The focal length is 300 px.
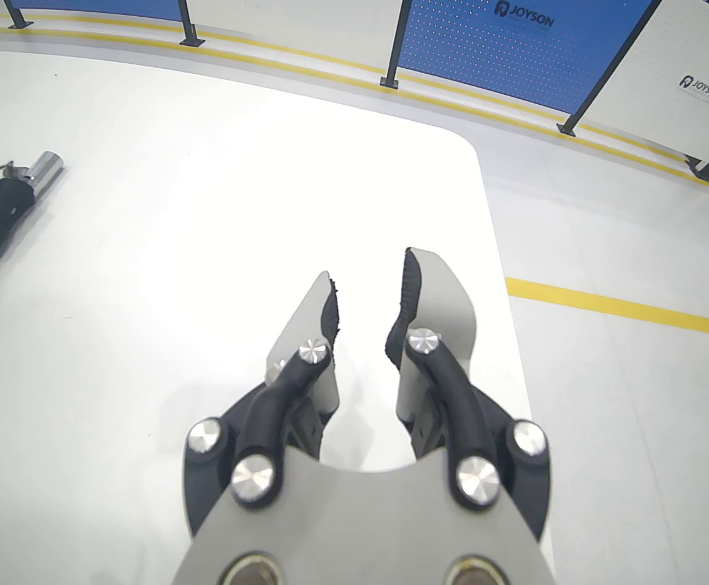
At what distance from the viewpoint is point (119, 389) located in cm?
19.6

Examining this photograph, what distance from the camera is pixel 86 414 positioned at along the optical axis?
185mm

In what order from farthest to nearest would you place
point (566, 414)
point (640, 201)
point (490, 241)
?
point (640, 201) > point (566, 414) > point (490, 241)

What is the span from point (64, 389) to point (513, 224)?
1630mm

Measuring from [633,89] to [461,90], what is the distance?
114.4 centimetres

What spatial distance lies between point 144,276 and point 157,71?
33.4cm

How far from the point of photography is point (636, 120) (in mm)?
1881

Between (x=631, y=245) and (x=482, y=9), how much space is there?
5.347ft

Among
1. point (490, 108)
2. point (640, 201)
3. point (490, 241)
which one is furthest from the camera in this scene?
point (490, 108)

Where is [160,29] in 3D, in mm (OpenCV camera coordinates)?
(-1472, -1982, 2077)

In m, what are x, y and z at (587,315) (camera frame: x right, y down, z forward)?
(1.007, 0.102, 1.218)

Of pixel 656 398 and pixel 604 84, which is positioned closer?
pixel 656 398

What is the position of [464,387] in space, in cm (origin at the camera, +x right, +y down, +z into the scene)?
(2.8, 2.4, 7.5)

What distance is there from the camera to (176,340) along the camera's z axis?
0.707 feet

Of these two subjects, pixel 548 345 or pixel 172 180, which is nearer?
pixel 172 180

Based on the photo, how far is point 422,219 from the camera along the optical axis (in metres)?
0.30

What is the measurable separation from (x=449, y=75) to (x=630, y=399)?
2.19 m

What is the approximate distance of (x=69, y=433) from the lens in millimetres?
179

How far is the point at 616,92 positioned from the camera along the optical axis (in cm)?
177.0

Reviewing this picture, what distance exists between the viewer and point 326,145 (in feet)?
1.13

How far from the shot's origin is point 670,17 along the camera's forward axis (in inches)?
52.79

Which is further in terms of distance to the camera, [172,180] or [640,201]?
[640,201]

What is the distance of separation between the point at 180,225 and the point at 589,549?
4.281 feet
